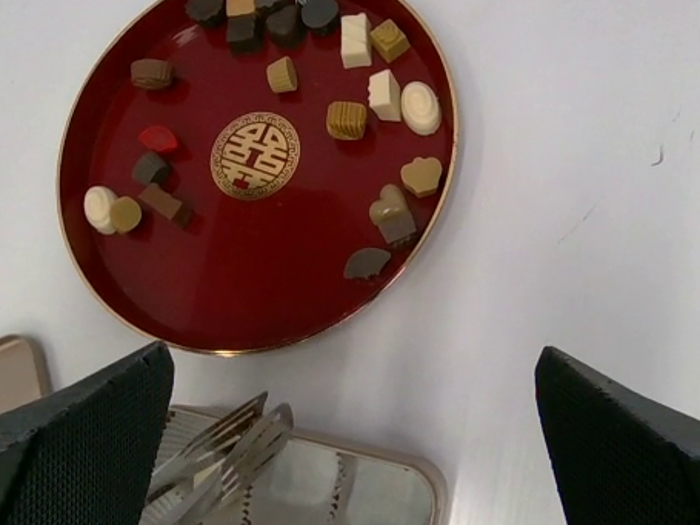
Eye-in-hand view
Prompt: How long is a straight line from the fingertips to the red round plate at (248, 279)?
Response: 11.1 in

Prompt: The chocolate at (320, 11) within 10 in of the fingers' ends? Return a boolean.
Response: false

